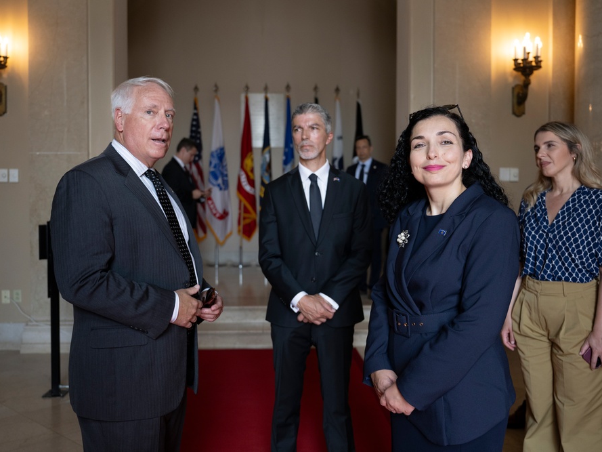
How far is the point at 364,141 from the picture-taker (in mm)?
6042

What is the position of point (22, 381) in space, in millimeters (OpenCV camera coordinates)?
(-2050, 1147, 4131)

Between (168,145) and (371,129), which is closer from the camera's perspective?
(168,145)

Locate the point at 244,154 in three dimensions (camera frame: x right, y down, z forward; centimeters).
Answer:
(-78, -99, 772)

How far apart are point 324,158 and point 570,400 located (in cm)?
156

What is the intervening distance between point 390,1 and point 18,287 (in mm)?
6250

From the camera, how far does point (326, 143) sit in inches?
107

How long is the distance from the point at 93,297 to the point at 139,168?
18.0 inches

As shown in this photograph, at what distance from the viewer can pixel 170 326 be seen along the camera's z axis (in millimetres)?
1777

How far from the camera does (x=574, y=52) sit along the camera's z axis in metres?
4.90

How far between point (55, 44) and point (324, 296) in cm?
366

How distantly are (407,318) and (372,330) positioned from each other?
0.56 feet

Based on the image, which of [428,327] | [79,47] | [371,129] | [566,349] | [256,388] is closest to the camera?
[428,327]

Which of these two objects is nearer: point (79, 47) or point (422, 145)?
point (422, 145)

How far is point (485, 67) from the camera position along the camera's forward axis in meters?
4.88

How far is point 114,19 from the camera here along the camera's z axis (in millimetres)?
4792

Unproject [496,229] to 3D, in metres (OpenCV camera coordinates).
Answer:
(0.54, 0.01, 1.53)

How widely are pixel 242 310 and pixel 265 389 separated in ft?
4.43

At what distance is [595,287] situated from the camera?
2.46m

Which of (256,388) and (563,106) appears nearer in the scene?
(256,388)

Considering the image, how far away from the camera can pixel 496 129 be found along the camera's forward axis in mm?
4996

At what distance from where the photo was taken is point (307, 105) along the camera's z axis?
263cm

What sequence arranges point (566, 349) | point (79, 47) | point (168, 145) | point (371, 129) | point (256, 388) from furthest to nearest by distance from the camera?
point (371, 129) > point (79, 47) > point (256, 388) > point (566, 349) > point (168, 145)
